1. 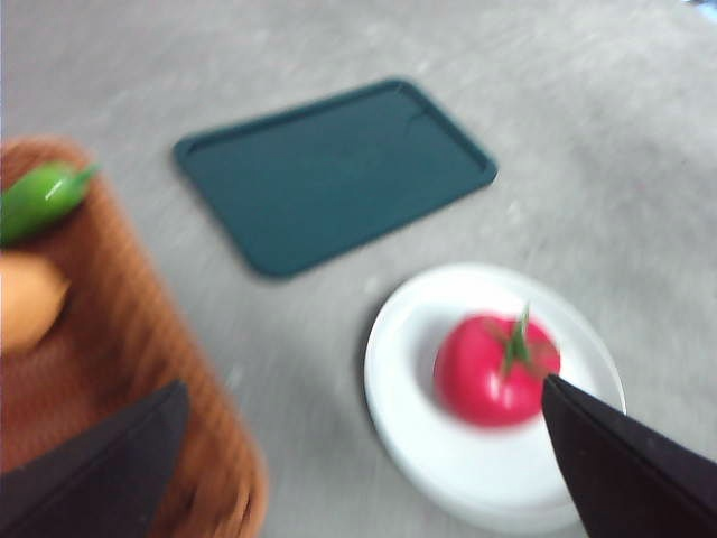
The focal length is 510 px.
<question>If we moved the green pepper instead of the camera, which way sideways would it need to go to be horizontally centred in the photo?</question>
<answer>right</answer>
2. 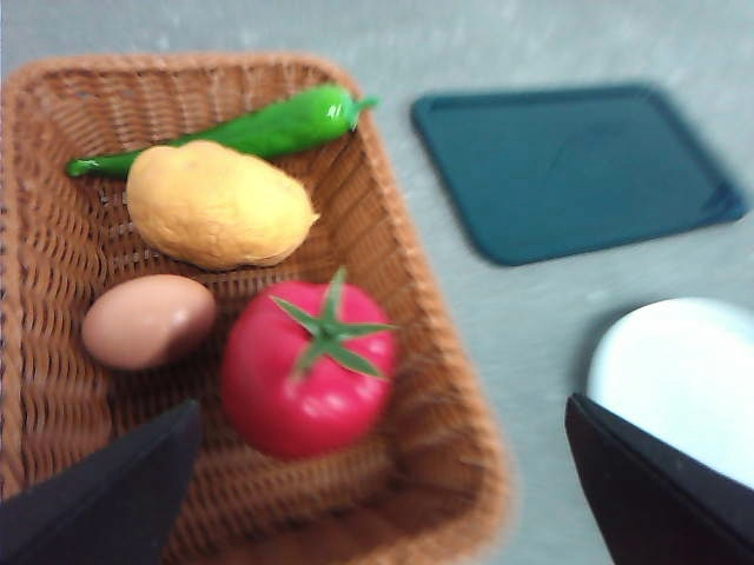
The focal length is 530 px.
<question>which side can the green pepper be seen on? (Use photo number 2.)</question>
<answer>left</answer>
